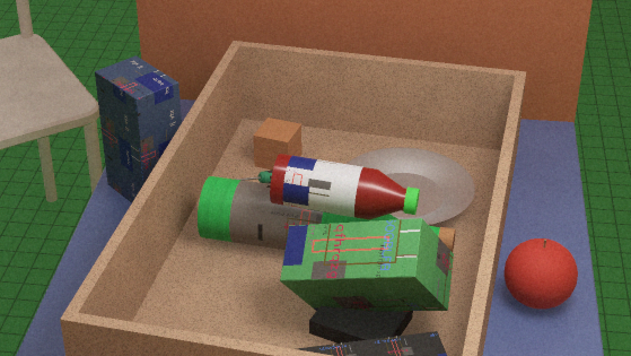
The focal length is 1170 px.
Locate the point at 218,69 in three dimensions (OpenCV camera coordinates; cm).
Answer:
(-12.9, -14.4, 155.3)

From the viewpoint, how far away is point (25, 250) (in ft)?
9.026

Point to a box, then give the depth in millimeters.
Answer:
(369,266), 1211 millimeters

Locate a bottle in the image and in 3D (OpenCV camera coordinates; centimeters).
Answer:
(339, 189), at (2.6, 1.3, 131.8)

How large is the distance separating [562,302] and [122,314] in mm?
487

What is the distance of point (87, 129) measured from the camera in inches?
94.88

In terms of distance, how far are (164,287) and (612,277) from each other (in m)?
1.568

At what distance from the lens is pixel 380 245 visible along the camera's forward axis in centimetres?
121.6

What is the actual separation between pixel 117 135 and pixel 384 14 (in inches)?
17.87

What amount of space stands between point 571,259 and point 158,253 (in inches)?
18.57

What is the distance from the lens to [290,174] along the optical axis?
1.328 meters

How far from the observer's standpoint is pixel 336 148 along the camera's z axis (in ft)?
5.278

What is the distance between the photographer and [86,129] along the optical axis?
2.411 metres

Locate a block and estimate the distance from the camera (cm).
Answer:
[275, 141], 153.7 cm

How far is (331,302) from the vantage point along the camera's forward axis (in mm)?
1289

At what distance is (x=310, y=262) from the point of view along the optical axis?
124.4 cm

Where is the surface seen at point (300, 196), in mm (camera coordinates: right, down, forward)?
(-17, 20, 1329)
